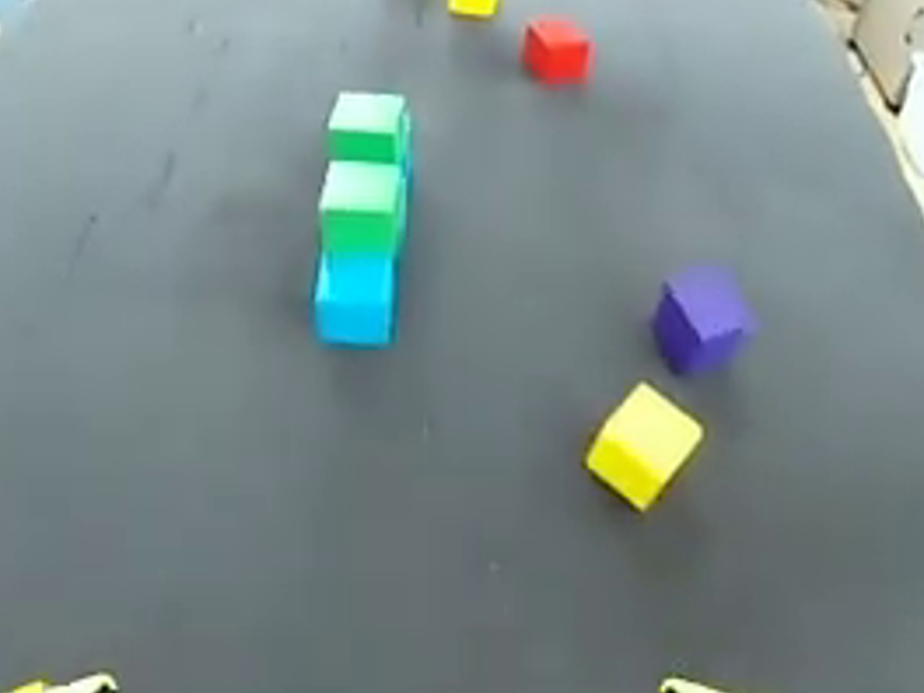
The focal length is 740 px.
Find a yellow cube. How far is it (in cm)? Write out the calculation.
Pixel: (649, 432)
Edges: (611, 484), (675, 404)
Apparent size = sqrt((675 - 611)**2 + (484 - 404)**2) = 102 px
Real size ~ 4.0 cm
Distance = focal length * real size / apparent size = 740 * 4.0 / 102 = 29.0 cm
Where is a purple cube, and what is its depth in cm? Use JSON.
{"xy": [705, 320], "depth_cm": 29.3}
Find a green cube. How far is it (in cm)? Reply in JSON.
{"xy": [362, 197], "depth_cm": 28.8}
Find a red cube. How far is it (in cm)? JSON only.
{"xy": [554, 54], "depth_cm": 39.8}
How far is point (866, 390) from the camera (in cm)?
30.9
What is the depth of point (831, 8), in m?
1.867
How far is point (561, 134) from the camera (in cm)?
39.4
